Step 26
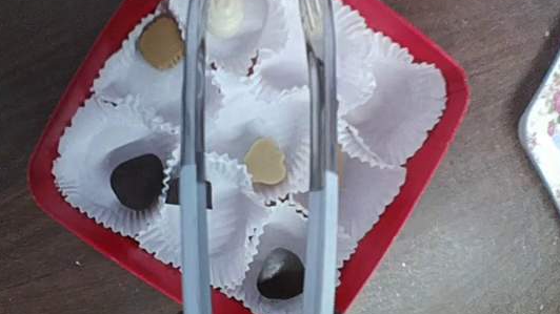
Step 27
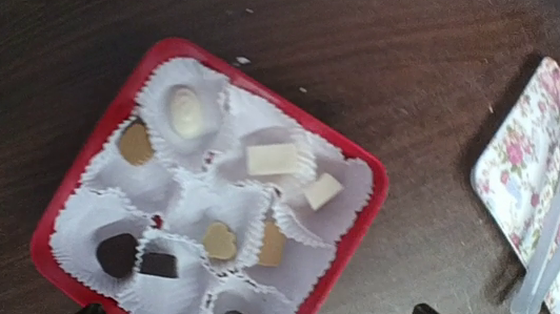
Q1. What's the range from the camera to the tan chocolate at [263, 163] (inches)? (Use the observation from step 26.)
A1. 8.1 inches

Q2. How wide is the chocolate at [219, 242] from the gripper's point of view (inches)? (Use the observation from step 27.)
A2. 0.9 inches

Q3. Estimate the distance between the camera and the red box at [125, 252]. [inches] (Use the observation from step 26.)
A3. 6.9 inches

